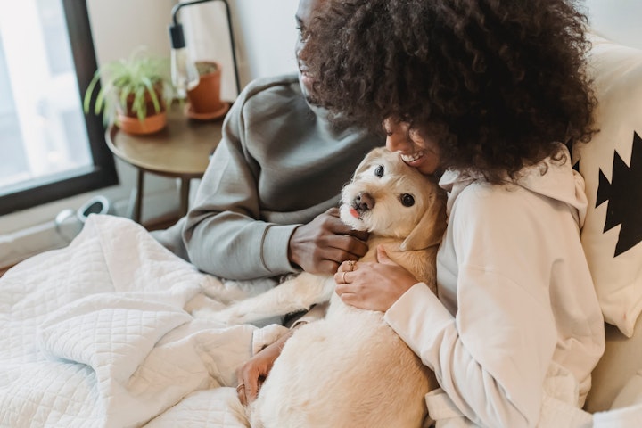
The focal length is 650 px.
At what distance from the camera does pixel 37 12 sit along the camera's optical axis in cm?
243

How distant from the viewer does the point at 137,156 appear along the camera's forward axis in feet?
6.81

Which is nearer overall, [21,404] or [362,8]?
[362,8]

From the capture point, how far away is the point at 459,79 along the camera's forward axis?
88 centimetres

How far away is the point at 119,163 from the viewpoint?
2.70 meters

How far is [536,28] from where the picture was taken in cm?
88

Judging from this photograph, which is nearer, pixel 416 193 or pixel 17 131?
pixel 416 193

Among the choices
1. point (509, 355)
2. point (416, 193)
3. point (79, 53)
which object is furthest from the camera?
point (79, 53)

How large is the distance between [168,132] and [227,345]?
1130mm

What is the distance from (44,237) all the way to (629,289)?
2.25 m

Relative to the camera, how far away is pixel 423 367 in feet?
3.51

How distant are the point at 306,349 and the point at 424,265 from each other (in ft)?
0.87

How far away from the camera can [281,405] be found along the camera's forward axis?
3.41ft

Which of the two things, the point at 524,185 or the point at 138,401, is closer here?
the point at 524,185

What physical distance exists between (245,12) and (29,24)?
2.74 ft

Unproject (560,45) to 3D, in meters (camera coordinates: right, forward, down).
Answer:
(0.34, 0.92, -0.24)

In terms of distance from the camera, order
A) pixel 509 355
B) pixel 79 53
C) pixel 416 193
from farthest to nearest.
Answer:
pixel 79 53
pixel 416 193
pixel 509 355

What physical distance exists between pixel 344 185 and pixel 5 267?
5.64 feet

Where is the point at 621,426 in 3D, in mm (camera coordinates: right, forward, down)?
(403, 878, 285)

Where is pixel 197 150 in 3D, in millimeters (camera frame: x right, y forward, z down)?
(-396, 2098, -204)

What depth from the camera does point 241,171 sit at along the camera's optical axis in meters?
1.56

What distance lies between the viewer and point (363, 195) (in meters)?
1.17

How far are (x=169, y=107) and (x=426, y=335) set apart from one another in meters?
1.69
